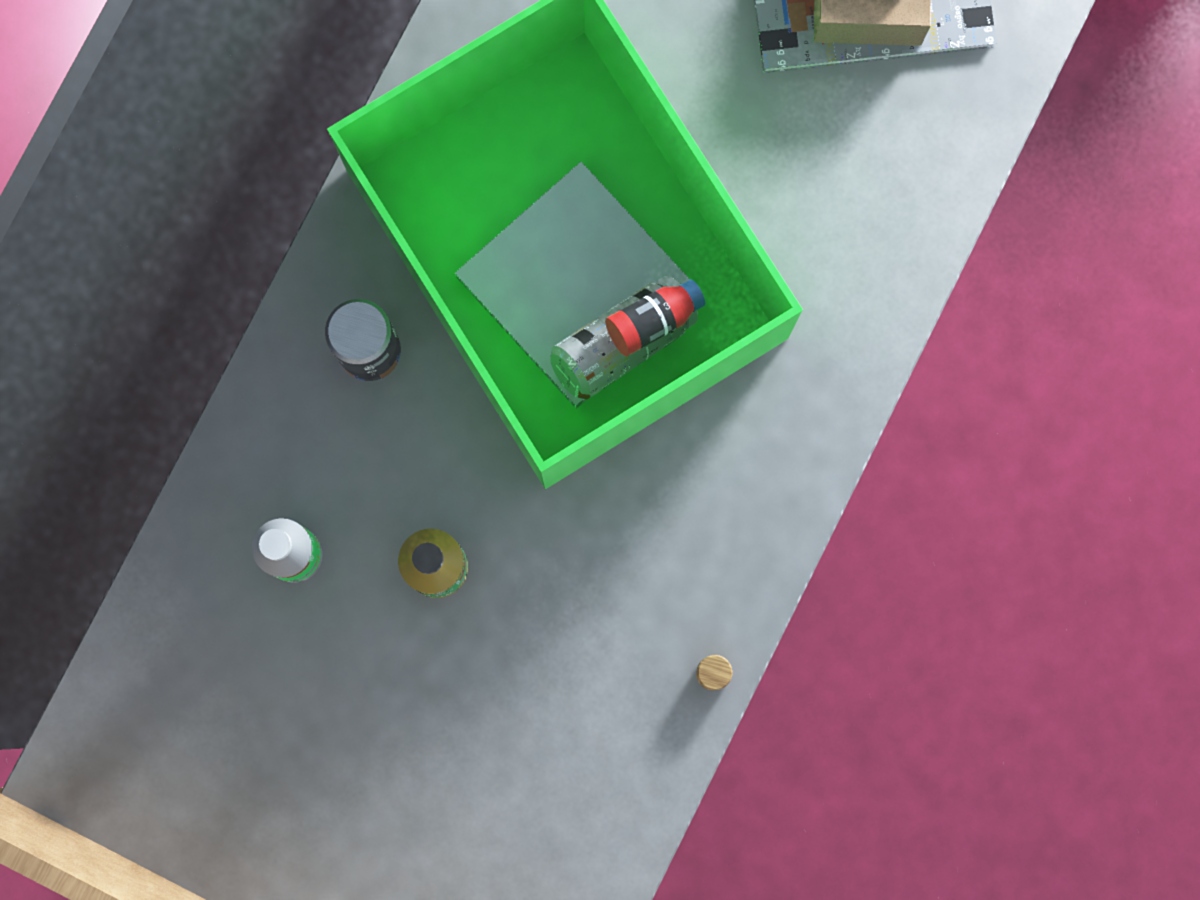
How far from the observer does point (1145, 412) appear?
10.731 feet

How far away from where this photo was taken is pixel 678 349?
2353mm

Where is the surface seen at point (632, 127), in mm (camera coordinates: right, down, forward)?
(34, -342, 2381)

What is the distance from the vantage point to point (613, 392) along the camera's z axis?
92.41 inches

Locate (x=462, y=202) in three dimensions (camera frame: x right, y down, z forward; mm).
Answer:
(-145, -261, 2371)

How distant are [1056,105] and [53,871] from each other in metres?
1.949

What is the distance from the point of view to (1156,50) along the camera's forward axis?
333.5cm

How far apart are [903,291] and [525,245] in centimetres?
40.0

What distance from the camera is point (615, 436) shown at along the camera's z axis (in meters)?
2.261

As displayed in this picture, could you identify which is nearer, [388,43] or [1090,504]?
[388,43]

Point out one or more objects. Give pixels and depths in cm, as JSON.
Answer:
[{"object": "can", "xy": [363, 339], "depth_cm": 223.3}]

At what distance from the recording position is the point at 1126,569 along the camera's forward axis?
3.244 m

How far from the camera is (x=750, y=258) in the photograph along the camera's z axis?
88.58 inches

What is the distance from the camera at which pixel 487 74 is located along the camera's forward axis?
7.636 ft

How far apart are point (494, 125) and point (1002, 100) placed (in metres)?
0.541

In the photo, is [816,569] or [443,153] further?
[816,569]

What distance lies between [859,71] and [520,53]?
0.365 metres

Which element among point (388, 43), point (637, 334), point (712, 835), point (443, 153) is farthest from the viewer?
point (712, 835)
